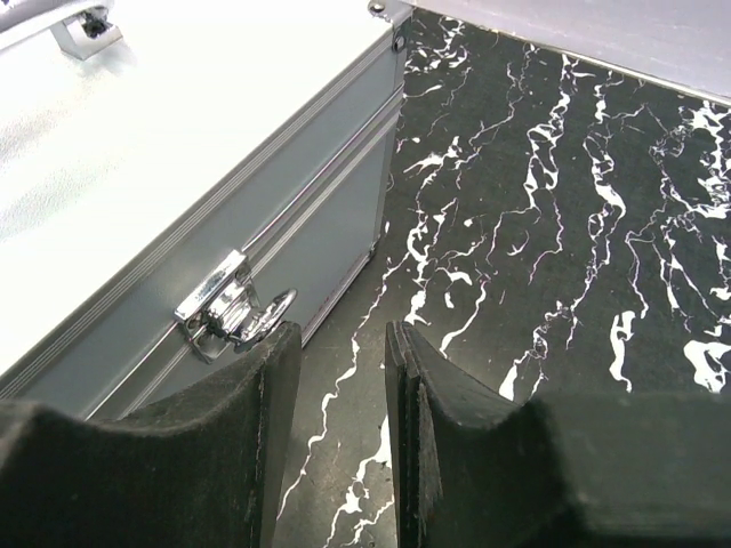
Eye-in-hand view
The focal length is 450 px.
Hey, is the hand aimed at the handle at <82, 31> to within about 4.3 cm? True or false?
false
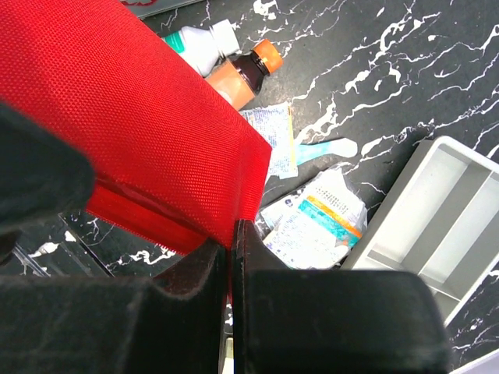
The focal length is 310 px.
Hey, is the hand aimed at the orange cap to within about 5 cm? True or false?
true
